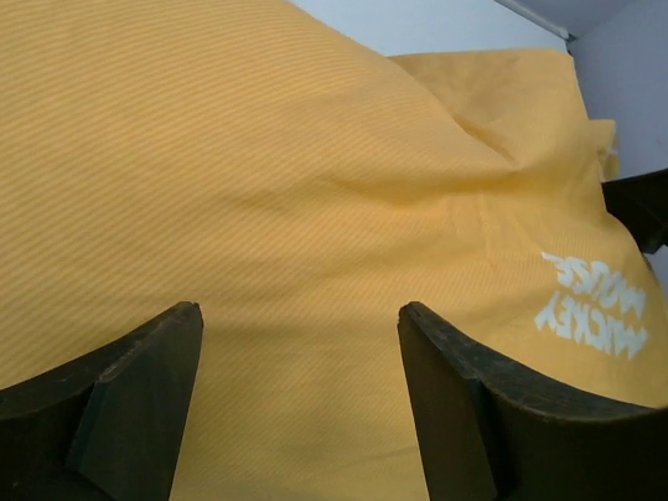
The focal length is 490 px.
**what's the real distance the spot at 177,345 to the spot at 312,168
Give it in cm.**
9.5 cm

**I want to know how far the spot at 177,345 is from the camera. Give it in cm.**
12.5 cm

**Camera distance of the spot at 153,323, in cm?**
12.3 cm

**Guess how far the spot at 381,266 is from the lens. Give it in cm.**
21.4 cm

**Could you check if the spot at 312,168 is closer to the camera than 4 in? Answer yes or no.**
No

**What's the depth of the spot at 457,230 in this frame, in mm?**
242 mm

